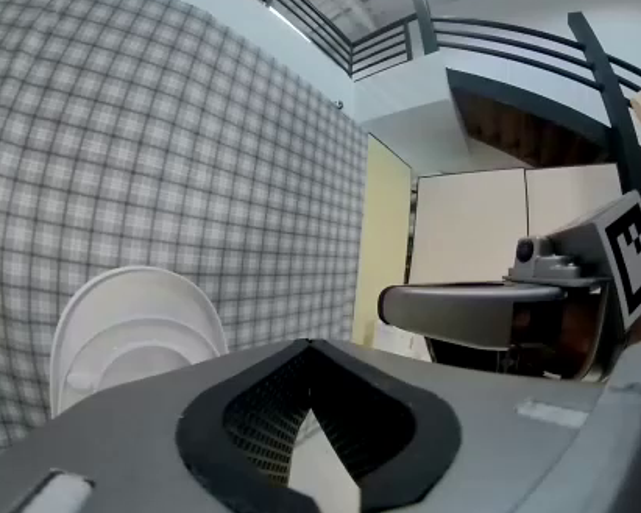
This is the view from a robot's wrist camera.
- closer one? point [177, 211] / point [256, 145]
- Point [177, 211]
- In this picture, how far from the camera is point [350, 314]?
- Around 50.5 in
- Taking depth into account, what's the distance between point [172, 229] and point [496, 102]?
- Around 107.0 in
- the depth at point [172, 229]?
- Around 21.7 in
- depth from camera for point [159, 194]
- Around 20.1 in
